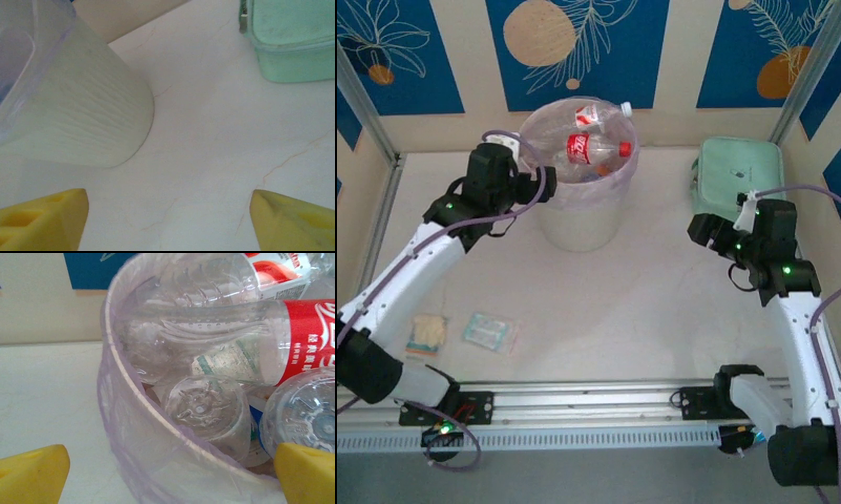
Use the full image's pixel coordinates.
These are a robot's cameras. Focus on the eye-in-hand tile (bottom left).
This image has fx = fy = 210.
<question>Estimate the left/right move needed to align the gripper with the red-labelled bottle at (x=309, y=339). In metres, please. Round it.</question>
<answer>I need to move sideways to line up with the red-labelled bottle at (x=309, y=339), and the move is 0.08 m to the right.</answer>
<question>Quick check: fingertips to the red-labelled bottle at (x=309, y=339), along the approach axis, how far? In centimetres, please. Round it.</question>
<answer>The approach depth from the fingertips to the red-labelled bottle at (x=309, y=339) is about 5 cm.</answer>
